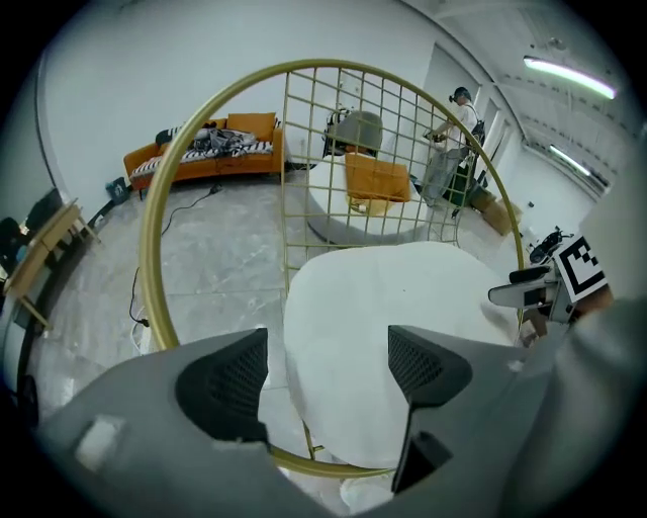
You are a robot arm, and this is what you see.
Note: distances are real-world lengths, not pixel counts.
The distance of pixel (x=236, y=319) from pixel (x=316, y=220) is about 694 millimetres.
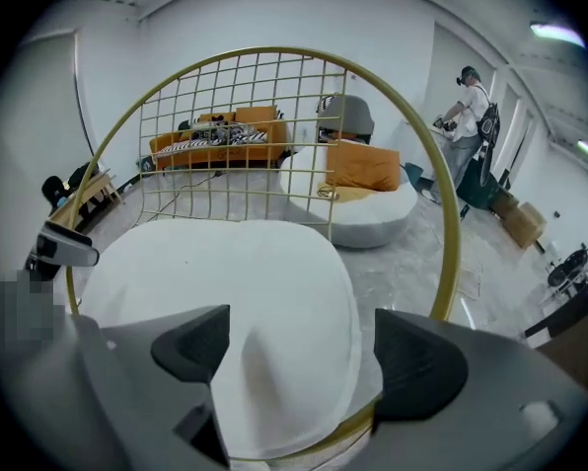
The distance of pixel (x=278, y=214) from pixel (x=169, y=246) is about 850 millimetres.
